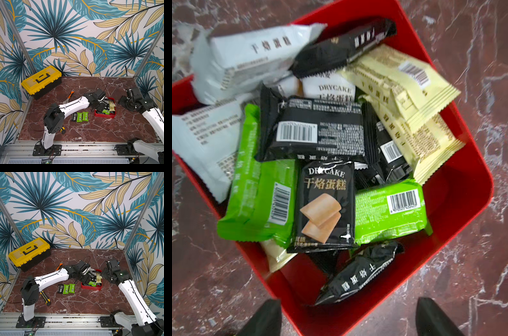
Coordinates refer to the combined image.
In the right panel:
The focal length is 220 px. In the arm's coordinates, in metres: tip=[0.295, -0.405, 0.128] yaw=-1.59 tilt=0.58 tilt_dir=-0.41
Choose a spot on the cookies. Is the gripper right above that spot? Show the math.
Cookies: pixel (325, 207)
Spot straight below the gripper: (320, 254)
Offset right in the image: about -0.002 m
Offset up in the image: about 0.039 m
Image right, in the arm's axes = (cos(yaw), sin(yaw)) = (cos(-1.59), sin(-1.59)) = (-0.019, -1.000)
Image up, in the arm's axes = (-sin(yaw), cos(yaw)) = (1.000, -0.019)
Move = offset right * image right + offset up * image up = -0.002 * (-0.019, -1.000) + 0.039 * (1.000, -0.019) = (0.039, 0.001) m
Goal = tip + move = (0.295, -0.405) + (0.039, 0.001) = (0.334, -0.404) m
Length of the move = sqrt(0.039^2 + 0.001^2) = 0.039 m
Lined up (within 0.02 m)? 0.039 >= 0.02, so no
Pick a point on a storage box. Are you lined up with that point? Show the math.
Storage box: pixel (471, 207)
Spot straight below the gripper: (320, 254)
Offset right in the image: about 0.123 m
Offset up in the image: about 0.037 m
Image right, in the arm's axes = (cos(yaw), sin(yaw)) = (cos(-1.59), sin(-1.59)) = (-0.019, -1.000)
Image up, in the arm's axes = (-sin(yaw), cos(yaw)) = (1.000, -0.019)
Move = offset right * image right + offset up * image up = 0.123 * (-0.019, -1.000) + 0.037 * (1.000, -0.019) = (0.035, -0.124) m
Goal = tip + move = (0.295, -0.405) + (0.035, -0.124) = (0.330, -0.529) m
Length of the move = sqrt(0.035^2 + (-0.124)^2) = 0.129 m
Lined up (within 0.02 m)? 0.129 >= 0.02, so no
